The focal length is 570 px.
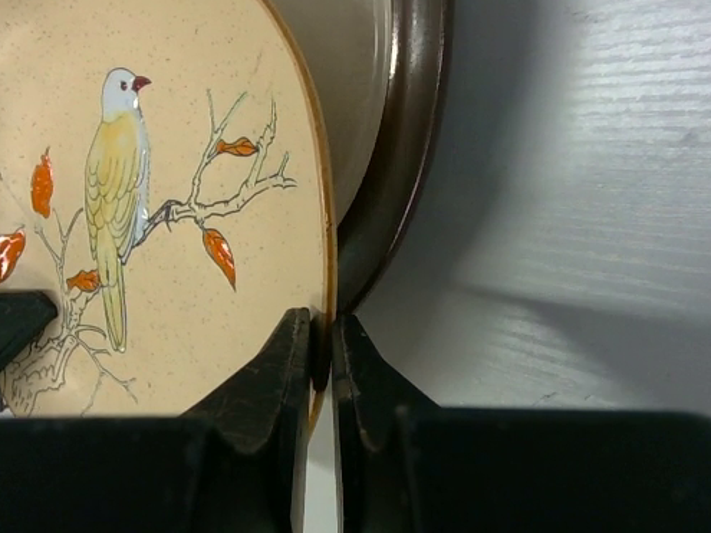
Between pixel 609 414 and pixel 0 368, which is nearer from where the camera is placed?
pixel 609 414

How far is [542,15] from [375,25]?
1.86 inches

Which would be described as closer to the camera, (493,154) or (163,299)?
(493,154)

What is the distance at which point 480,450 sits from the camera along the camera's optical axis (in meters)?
0.035

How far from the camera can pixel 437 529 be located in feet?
0.116

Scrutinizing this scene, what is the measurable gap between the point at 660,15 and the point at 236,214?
0.384 ft

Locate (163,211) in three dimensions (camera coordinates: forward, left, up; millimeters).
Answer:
(188, 65, 19)

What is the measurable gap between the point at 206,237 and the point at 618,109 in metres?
0.121

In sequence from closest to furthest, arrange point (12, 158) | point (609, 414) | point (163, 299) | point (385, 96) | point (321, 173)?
point (609, 414) < point (321, 173) < point (385, 96) < point (163, 299) < point (12, 158)

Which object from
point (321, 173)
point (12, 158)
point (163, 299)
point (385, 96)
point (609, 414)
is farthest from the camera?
point (12, 158)

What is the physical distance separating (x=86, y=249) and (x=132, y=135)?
5.3 cm

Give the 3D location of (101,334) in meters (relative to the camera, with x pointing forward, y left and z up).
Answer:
(0.212, 0.097, -0.026)

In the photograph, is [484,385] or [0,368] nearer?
[484,385]

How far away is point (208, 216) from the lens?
17.6 centimetres

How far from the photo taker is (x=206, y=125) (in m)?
0.169

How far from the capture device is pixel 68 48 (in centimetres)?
19.3

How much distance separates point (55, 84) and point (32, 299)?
0.287 ft

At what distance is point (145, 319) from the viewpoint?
19.9cm

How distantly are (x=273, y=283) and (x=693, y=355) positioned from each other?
10.4 centimetres

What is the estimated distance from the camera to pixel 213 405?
0.084m

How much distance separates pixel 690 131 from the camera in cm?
11.9

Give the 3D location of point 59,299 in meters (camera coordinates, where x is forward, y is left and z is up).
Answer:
(0.226, 0.122, -0.014)

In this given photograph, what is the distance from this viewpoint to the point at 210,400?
8.7 cm
